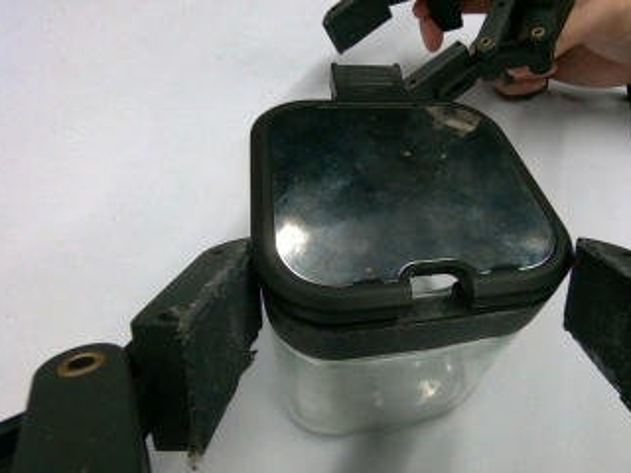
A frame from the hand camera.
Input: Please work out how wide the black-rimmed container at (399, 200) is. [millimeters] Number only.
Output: 64
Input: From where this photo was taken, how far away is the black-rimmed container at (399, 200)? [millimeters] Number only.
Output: 110
